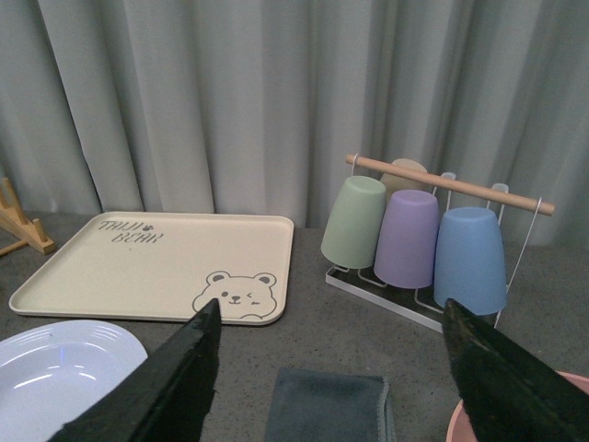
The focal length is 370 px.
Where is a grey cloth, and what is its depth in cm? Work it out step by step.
Location: (326, 407)
Endpoints: (271, 405), (390, 405)
Span in pixels = 390 - 271 = 119 px
True span: about 12.0 cm
Distance from the camera = focal length * true span / span in pixels = 370 * 12.0 / 119 = 37.3 cm
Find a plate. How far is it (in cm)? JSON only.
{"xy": [60, 367], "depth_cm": 41.0}
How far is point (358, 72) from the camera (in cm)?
55.9
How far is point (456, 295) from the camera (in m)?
0.407
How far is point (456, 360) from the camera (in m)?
0.092
